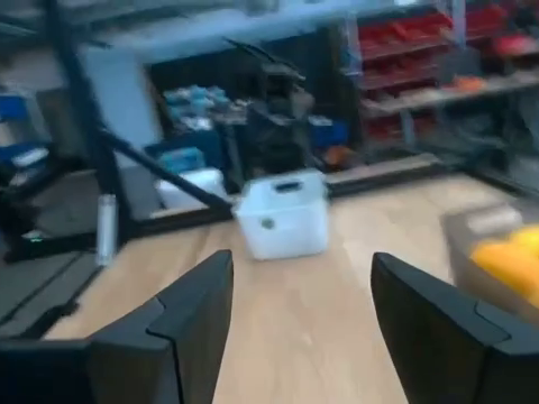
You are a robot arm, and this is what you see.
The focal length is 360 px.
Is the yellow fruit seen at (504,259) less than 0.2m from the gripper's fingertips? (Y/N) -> N
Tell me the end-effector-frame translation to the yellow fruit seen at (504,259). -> right by 0.209m, then down by 0.111m, then forward by 0.202m
